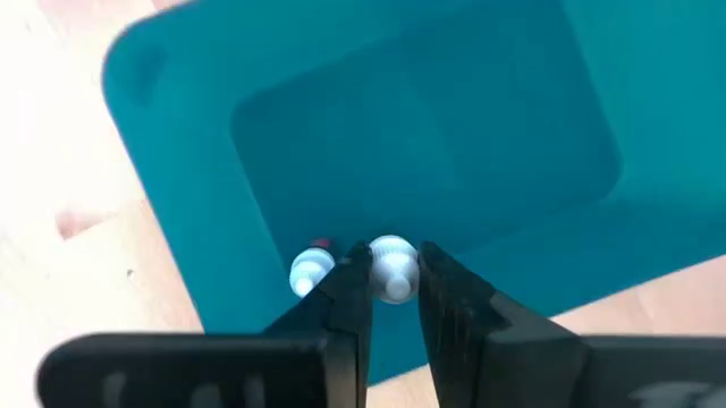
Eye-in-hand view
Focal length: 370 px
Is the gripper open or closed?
The gripper is closed on an object between its fingers.

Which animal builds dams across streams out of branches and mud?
The beaver

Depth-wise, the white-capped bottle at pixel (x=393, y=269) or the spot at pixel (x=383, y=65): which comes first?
the white-capped bottle at pixel (x=393, y=269)

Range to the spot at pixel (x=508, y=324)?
~0.061 metres

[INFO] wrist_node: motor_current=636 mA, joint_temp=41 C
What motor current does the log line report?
636 mA

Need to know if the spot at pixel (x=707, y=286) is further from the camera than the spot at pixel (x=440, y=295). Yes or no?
yes

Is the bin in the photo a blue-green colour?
Yes, it is teal.

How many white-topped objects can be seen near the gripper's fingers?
There are two white-topped objects.

